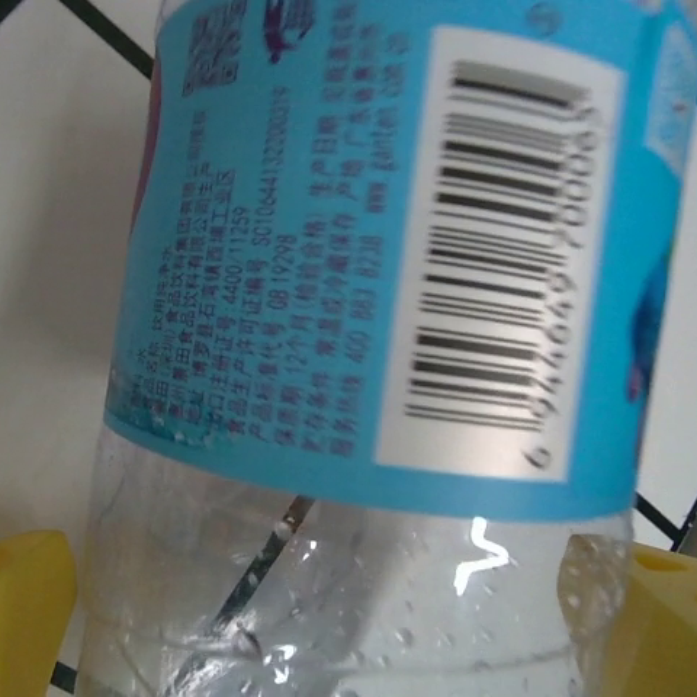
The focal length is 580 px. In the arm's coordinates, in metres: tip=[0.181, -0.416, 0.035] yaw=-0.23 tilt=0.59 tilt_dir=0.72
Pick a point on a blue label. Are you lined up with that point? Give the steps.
Blue label: at (401, 243)
Spot straight below the gripper: (272, 520)
Offset right in the image ~ -0.011 m (measured in the arm's xy plane; from this camera angle, the point appears right of the landing spot)
Offset up in the image ~ 0.043 m
Image right, in the arm's axes = (cos(yaw), sin(yaw)) = (cos(-0.23), sin(-0.23)) = (0.974, -0.228)
Image up, in the arm's axes = (-sin(yaw), cos(yaw)) = (0.228, 0.974)
Move = offset right * image right + offset up * image up = -0.011 * (0.974, -0.228) + 0.043 * (0.228, 0.974) = (-0.001, 0.044) m
Target = tip + move = (0.181, -0.416) + (-0.001, 0.044) = (0.180, -0.372) m
Length of the move = sqrt((-0.001)**2 + 0.044**2) = 0.044 m
Lined up (within 0.02 m)? 0.044 >= 0.02, so no
